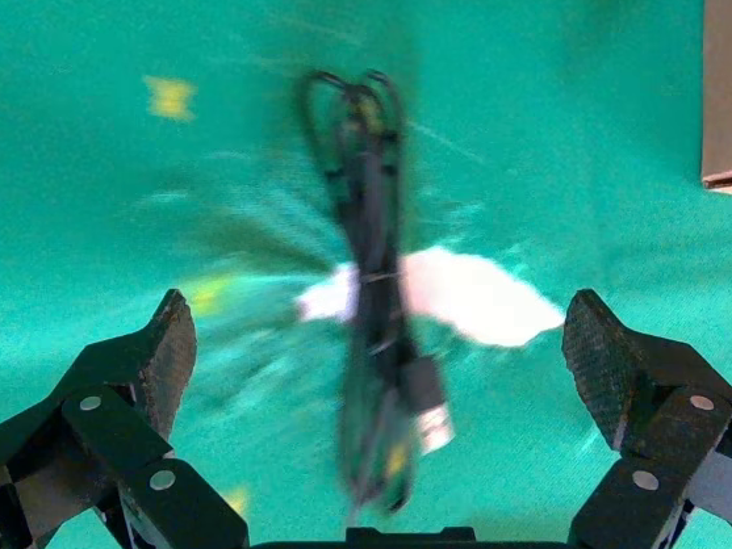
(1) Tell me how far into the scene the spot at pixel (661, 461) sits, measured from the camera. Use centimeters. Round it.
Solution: Approx. 9 centimeters.
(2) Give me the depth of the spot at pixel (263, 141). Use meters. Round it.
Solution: Approx. 0.19 meters.
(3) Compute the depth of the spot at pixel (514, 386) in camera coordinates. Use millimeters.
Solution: Approx. 212 millimeters.
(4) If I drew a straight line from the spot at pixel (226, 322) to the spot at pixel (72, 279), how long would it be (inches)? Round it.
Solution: Approx. 2 inches.
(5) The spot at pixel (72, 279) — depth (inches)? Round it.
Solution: Approx. 7 inches.
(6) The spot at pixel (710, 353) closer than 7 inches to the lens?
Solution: No.
